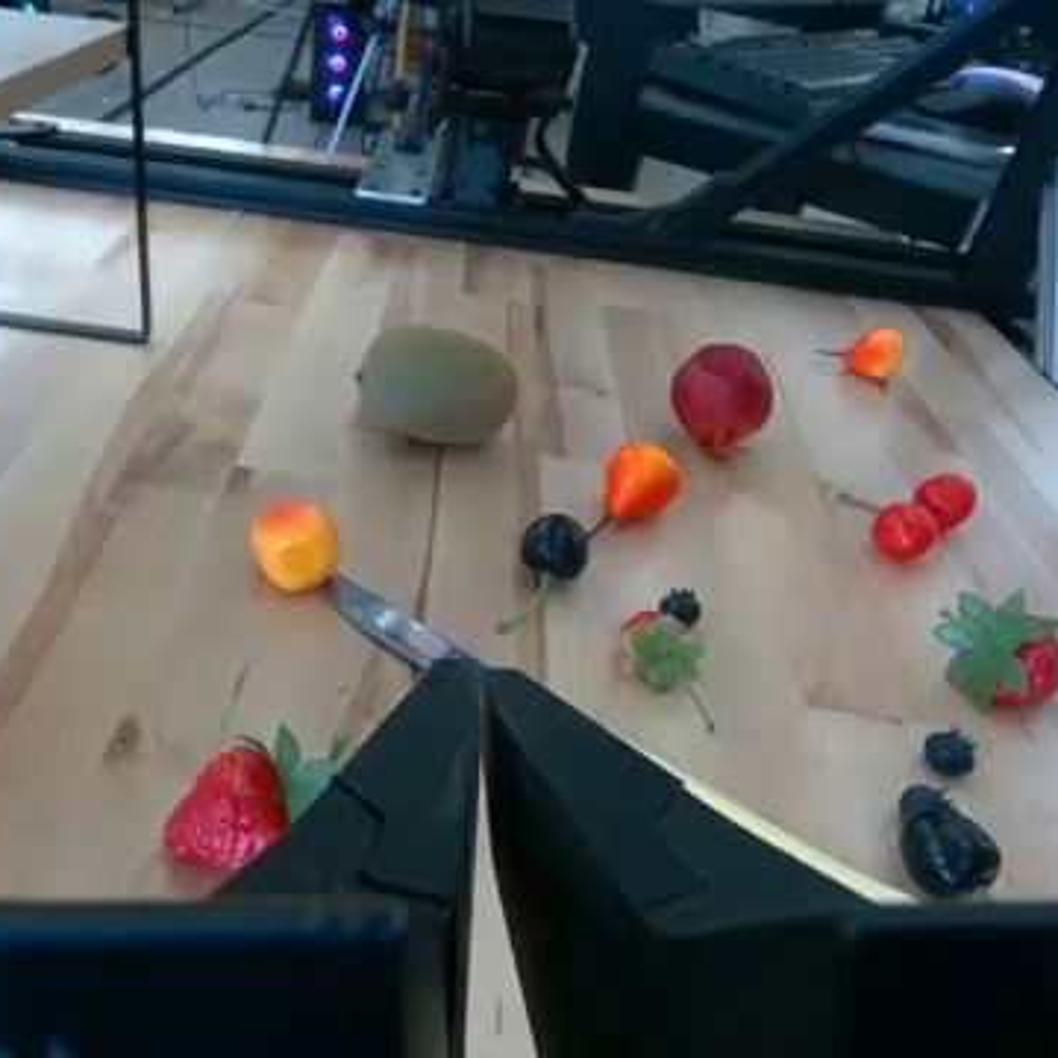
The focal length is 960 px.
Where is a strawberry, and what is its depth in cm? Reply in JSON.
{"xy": [1009, 648], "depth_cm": 32.2}
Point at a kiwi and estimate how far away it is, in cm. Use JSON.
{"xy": [433, 377], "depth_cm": 41.4}
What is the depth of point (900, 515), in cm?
39.5
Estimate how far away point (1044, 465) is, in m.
0.485
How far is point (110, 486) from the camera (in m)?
0.384
